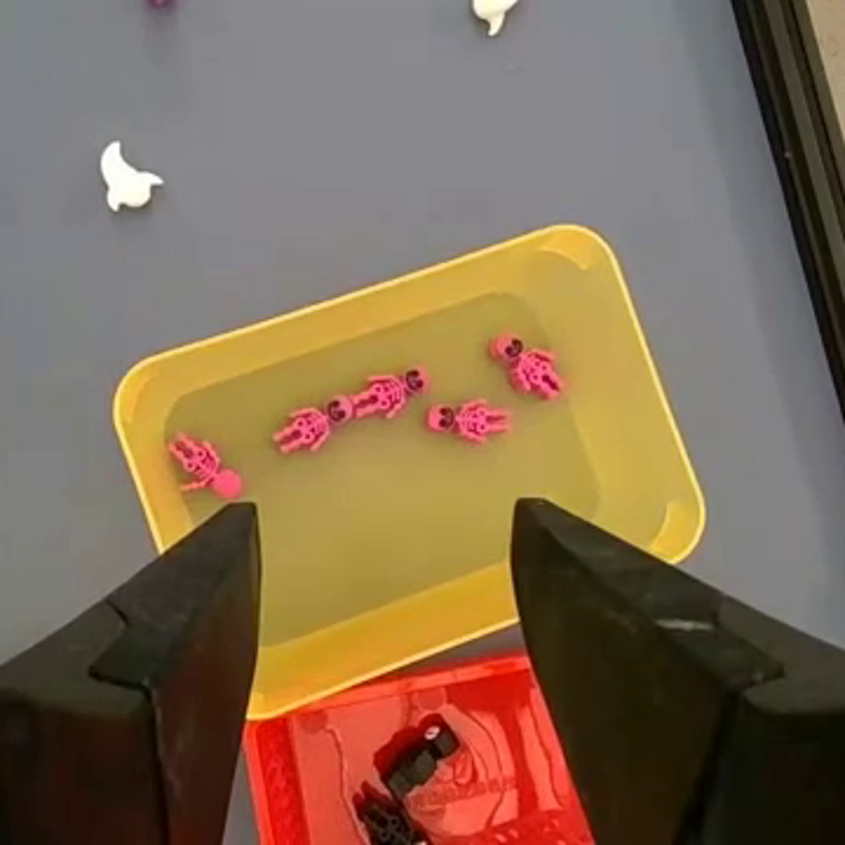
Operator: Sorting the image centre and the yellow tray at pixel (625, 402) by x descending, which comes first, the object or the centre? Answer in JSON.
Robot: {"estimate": "the object"}
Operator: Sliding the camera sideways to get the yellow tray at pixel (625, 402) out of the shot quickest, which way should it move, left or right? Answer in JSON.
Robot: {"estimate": "left"}
